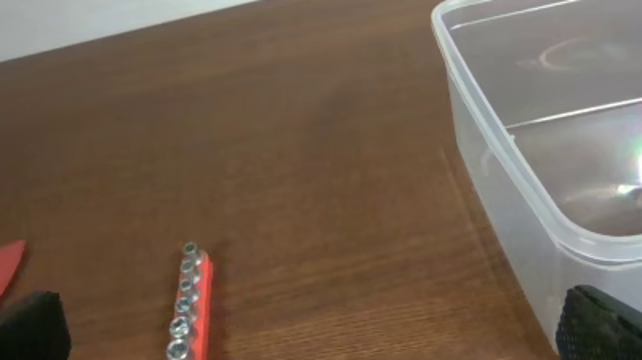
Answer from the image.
The container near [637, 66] - right of the hand or not? Return a boolean.
True
In the direction the gripper is pointing, how far off is the container, in cm?
Measured along the approach axis, the fingertips are short of the container by 24.0 centimeters.
